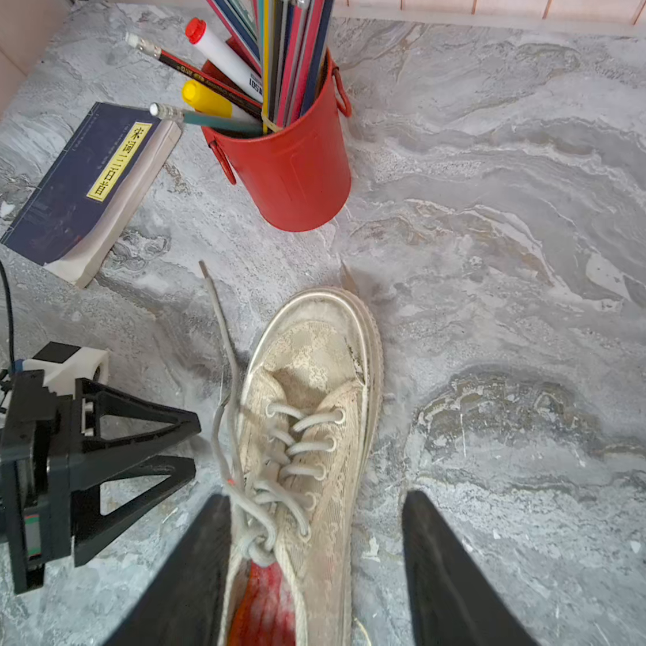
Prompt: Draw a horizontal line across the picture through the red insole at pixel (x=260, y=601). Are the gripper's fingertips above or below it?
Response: The gripper's fingertips appear above the red insole at pixel (x=260, y=601) in the picture.

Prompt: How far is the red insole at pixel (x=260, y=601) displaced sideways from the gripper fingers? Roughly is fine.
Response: 0.03 m to the left, roughly.

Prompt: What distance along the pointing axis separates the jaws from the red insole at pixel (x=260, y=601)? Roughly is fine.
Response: About 0.06 m, forward only.

